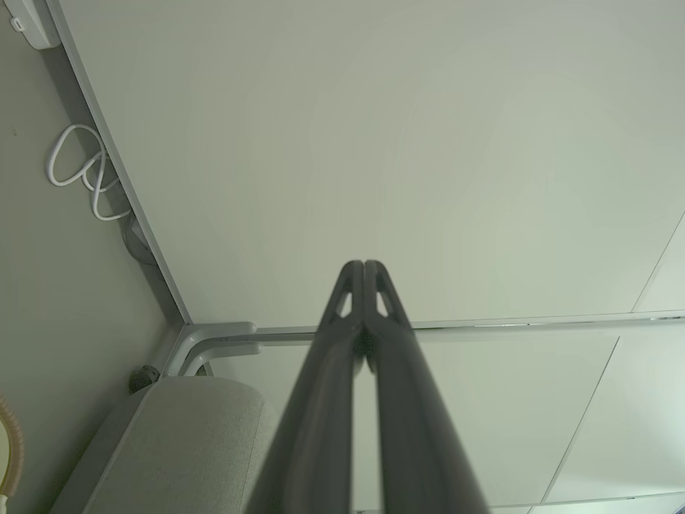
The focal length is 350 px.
Give the depth of the spot at pixel <604, 291> relative to the camera. Answer in a sentence.
Answer: The camera's distance to the spot at pixel <604, 291> comes out to 81.8cm.
How much distance separates the camera from the spot at pixel <668, 445>? Answer in a sentence.
Answer: The spot at pixel <668, 445> appears at a camera distance of 116.7cm.
At what distance from the camera does the spot at pixel <299, 212> appear? Answer in a sentence.
Answer: The spot at pixel <299, 212> lies at roughly 73.8cm from the camera.
What is the distance between the camera and the spot at pixel <579, 270>? Answer in a sentence.
Answer: Along the camera's viewing axis, the spot at pixel <579, 270> is 78.2cm out.
Find the depth of the spot at pixel <267, 171>. Answer in a sentence.
Answer: From the lens, the spot at pixel <267, 171> is about 69.0cm away.
Measured from the camera, is the spot at pixel <130, 33> farther than the spot at pixel <500, 415>?
Answer: no
Calculate the distance from the spot at pixel <267, 171> to the spot at pixel <668, 445>. Reply in plain English.
Answer: Straight-line distance, the spot at pixel <267, 171> to the spot at pixel <668, 445>: 167.6cm.
